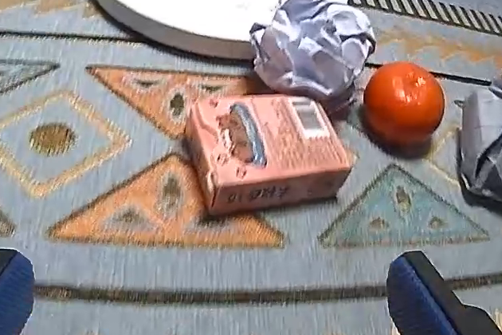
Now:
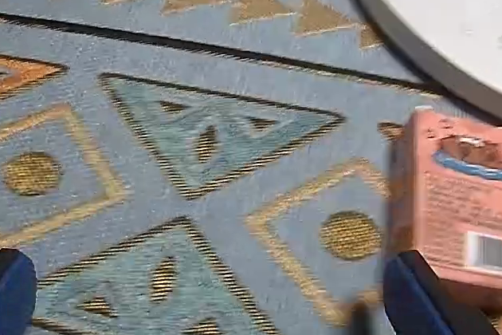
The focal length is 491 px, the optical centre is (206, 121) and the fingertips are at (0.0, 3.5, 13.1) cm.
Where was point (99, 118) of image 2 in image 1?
out of view
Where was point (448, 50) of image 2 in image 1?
[142, 8]
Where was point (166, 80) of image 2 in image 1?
out of view
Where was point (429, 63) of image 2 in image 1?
[133, 21]
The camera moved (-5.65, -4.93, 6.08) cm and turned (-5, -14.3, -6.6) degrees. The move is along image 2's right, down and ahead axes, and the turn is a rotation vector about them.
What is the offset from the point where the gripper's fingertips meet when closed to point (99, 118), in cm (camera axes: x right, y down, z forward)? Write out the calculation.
Same point in image 1: out of view, so can't triangulate
Estimated depth ≈ 16.3 cm
Right of the camera = (x − centre x) × depth / focal length = (99 − 206) × 16.3 / 491 = -3.6 cm
Down from the camera = (y − centre y) × depth / focal length = (118 − 121) × 16.3 / 491 = -0.1 cm
Offset = (right, down, depth) − fingertips = (-3.6, -0.1, 16.3) − (0.0, 3.5, 13.1) = (-3.6, -3.6, 3.2) cm
Between the fingers? no
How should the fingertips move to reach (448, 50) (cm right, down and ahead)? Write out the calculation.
Same point in image 1: (142, 8)
Lens distortion: too large to triangulate
Estimated depth ≈ 16.8 cm
Right of the camera ≈ 9.2 cm
Down from the camera ≈ -2.7 cm
Offset = (right, down, depth) − fingertips = (9.2, -2.7, 16.8) − (0.0, 3.5, 13.1) = (9.2, -6.2, 3.7) cm
Between the fingers? no
